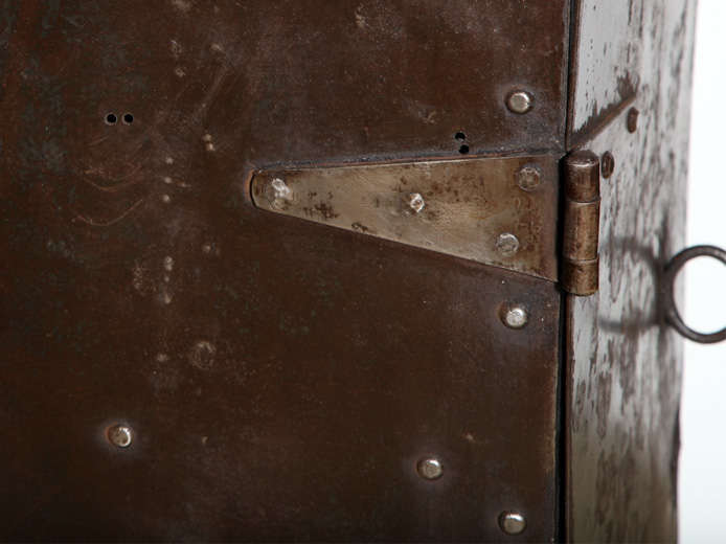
How long is the hinge plate near (431,204) in actual size?
=> 10.3 cm
What's the actual width across the hinge barrel near (581,224)?
=> 1.2 cm
Okay, and how long is the hinge barrel near (581,224)?
=> 4.8 cm
